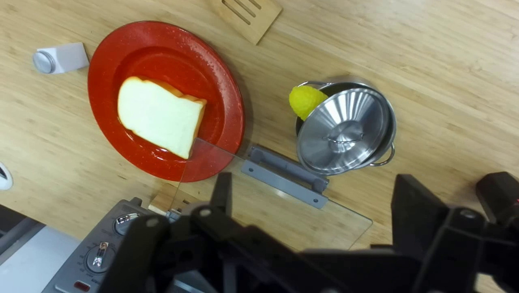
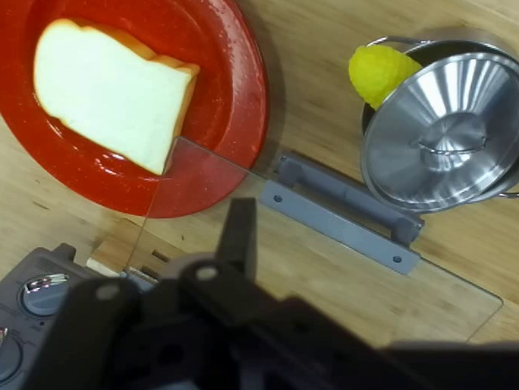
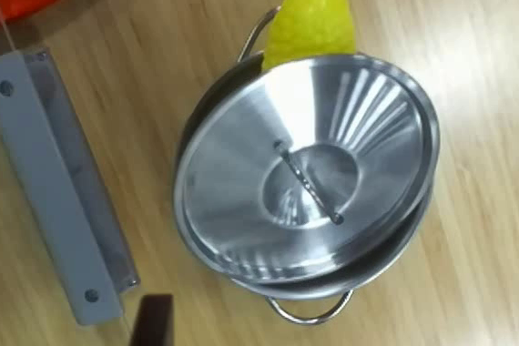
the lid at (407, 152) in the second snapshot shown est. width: 0.12 m
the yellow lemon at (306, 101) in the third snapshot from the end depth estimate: 0.33 m
